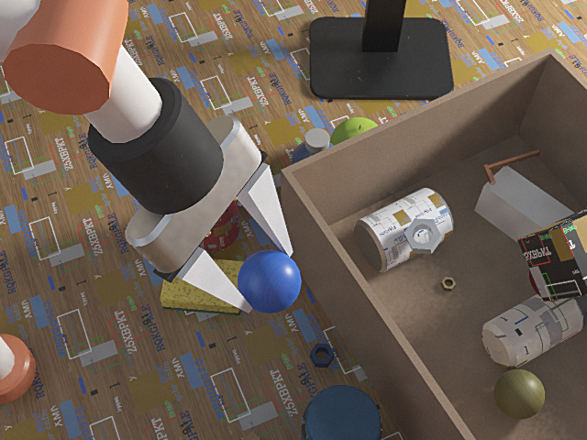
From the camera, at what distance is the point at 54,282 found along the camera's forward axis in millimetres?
993

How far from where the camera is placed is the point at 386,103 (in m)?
1.159

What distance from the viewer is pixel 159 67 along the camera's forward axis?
3.912ft

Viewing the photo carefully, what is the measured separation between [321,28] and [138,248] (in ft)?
2.532

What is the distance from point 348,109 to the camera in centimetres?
115.1

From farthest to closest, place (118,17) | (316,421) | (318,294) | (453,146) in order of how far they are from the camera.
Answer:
1. (453,146)
2. (318,294)
3. (316,421)
4. (118,17)

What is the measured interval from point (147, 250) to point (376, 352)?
1.274 ft

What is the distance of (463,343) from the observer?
95.1cm

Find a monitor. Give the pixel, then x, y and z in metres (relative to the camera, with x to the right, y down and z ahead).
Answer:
[380,55], at (0.135, -0.257, 1.196)

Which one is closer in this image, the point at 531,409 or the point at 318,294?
the point at 531,409

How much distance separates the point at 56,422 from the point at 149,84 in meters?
0.554

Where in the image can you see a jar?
(532, 329)

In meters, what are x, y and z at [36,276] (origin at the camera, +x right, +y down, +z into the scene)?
(-0.335, 0.073, 0.998)

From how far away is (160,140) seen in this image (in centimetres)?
48.4

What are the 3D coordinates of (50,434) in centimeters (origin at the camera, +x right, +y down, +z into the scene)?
(-28.2, 24.9, 89.0)

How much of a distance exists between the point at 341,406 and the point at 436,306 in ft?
0.811

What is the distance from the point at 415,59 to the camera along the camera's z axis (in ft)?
3.914

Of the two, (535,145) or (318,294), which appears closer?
(318,294)

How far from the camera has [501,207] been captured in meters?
1.006
